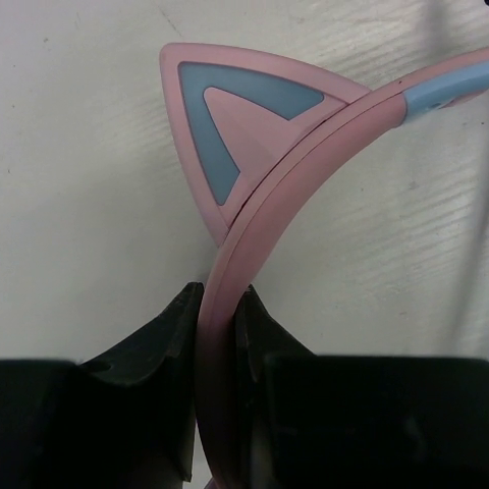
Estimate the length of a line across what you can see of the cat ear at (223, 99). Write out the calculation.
Real size ~ 4.2 cm
Edge pixels: (168, 46), (283, 157)
Size in pixels = sqrt((283 - 168)**2 + (157 - 46)**2) = 160 px
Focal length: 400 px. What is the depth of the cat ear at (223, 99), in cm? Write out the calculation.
Distance from the camera = focal length * real size / size in pixels = 400 * 4.2 / 160 = 10.5 cm
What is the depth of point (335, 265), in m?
0.147
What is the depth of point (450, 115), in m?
0.128
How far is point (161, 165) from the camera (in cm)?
14.5
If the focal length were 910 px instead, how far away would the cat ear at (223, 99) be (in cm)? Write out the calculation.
Distance from the camera = focal length * real size / size in pixels = 910 * 4.2 / 160 = 23.9 cm
